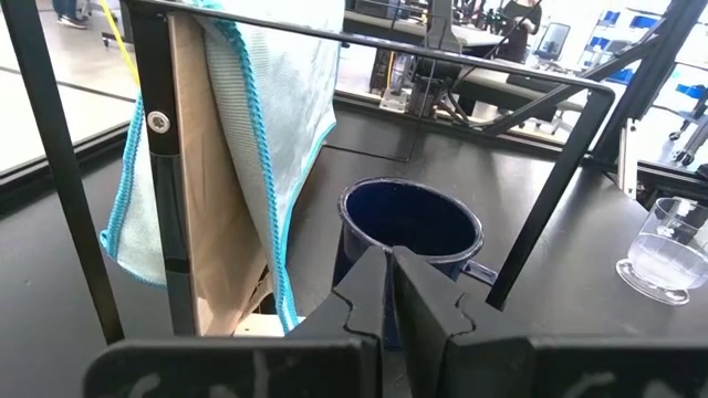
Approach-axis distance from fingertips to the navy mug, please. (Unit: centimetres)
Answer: 17.6 centimeters
